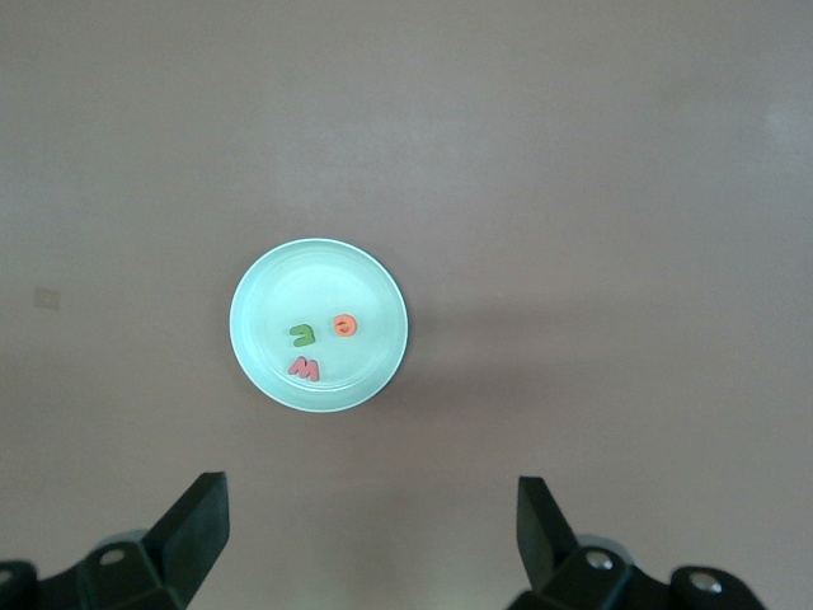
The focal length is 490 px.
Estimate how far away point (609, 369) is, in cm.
57.8
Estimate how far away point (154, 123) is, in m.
0.535
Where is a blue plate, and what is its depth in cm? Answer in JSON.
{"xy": [318, 323], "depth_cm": 56.7}
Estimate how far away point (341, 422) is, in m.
0.592
